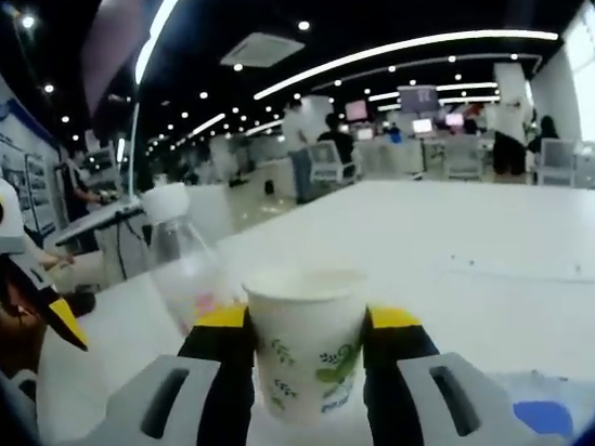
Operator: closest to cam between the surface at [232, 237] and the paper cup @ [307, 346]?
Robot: the paper cup @ [307, 346]
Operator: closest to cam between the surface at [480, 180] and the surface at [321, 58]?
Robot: the surface at [480, 180]
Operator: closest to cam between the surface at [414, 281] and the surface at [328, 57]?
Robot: the surface at [414, 281]
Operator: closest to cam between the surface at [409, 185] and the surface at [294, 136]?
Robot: the surface at [409, 185]
